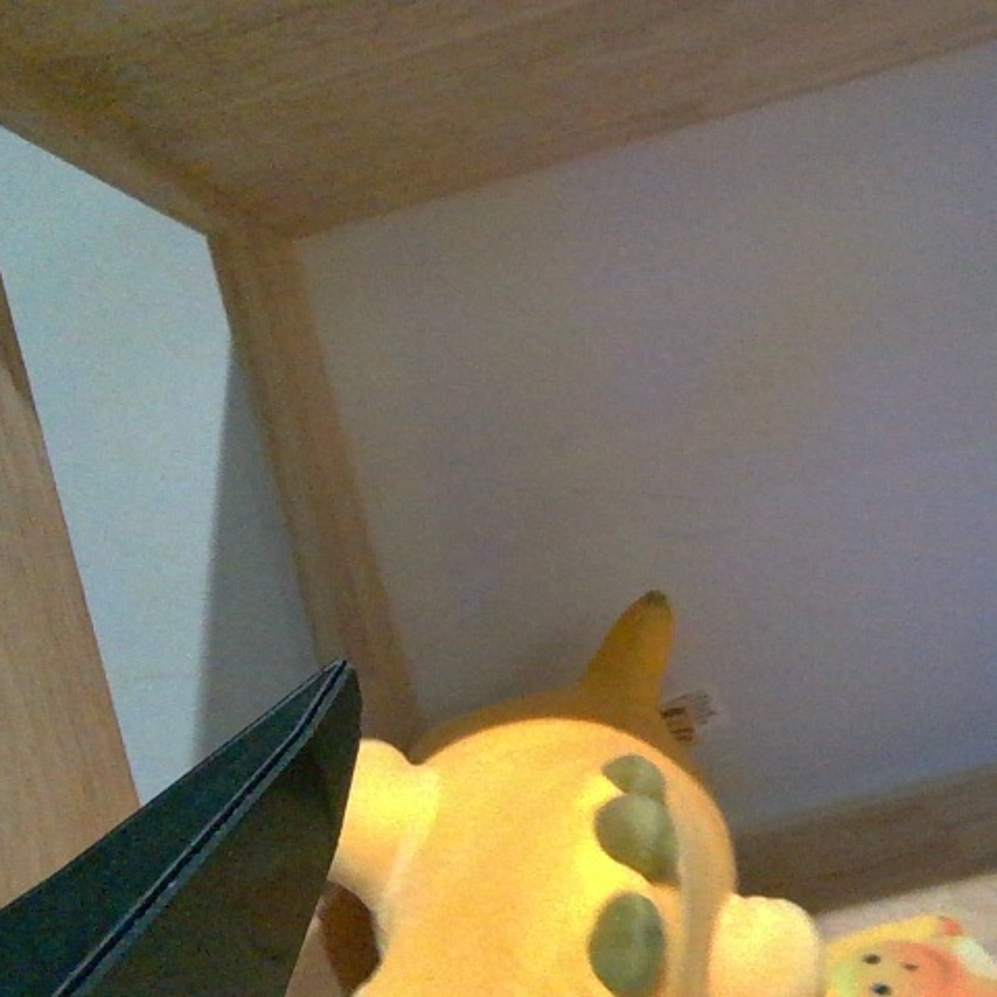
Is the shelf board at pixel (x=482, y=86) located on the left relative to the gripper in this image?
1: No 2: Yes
2
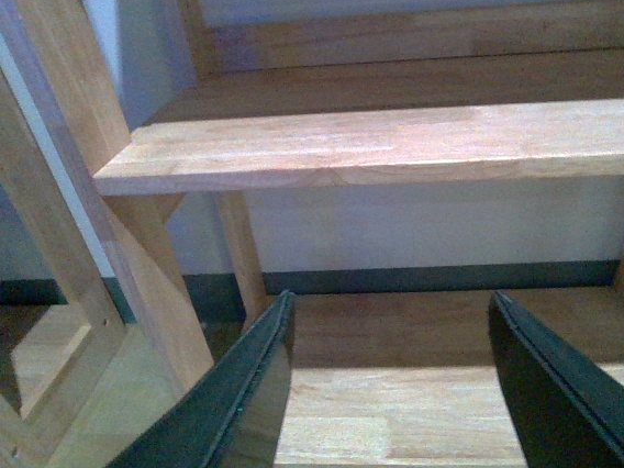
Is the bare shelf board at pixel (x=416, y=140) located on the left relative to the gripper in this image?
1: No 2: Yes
1
